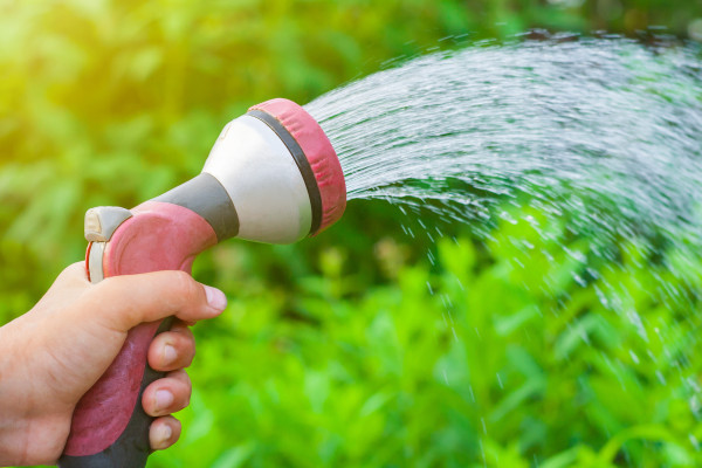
Question: gripper aperture needed for the spray head near (268, 178)?
a. 3.6 centimetres
b. 6.1 centimetres
Answer: b.

Question: For the log: distance between the pink nozzle collar near (314, 156) and the pink plastic part near (128, 257)?
a. 9.4 centimetres
b. 6.7 centimetres
Answer: a.

Question: Give me a length estimate for the pink plastic part near (128, 257).
a. 51.5 centimetres
b. 24.5 centimetres
c. 11.7 centimetres
Answer: c.

Question: Before I go further, how long is the pink nozzle collar?
a. 5.9 centimetres
b. 2.7 centimetres
c. 12.7 centimetres
Answer: a.

Question: Do you know how wide the pink plastic part near (128, 257) is?
a. 0.5 centimetres
b. 3.2 centimetres
c. 0.9 centimetres
d. 1.7 centimetres
Answer: b.

